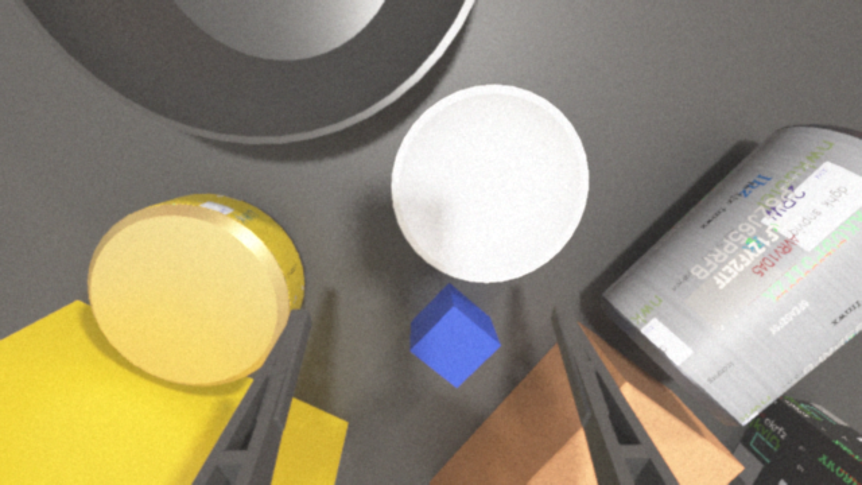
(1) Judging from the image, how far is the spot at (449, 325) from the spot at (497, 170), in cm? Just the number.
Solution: 7.6
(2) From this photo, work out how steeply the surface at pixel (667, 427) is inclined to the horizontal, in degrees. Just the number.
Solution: 0
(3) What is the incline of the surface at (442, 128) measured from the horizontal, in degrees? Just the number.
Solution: 44
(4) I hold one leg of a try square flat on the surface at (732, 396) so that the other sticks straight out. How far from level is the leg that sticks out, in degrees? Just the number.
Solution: 90
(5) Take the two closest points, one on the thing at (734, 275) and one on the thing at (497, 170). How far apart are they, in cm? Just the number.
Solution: 2.9
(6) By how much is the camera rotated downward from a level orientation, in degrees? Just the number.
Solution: 74
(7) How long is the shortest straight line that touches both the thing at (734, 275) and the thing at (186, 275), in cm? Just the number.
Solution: 14.0
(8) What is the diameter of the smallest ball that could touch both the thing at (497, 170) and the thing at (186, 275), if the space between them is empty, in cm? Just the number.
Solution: 5.3
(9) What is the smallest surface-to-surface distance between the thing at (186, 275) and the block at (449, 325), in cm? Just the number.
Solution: 5.6
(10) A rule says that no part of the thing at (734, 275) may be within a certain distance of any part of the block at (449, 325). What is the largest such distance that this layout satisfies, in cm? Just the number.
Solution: 4.9
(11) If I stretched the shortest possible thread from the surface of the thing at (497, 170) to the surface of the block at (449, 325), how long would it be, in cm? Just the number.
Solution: 1.0
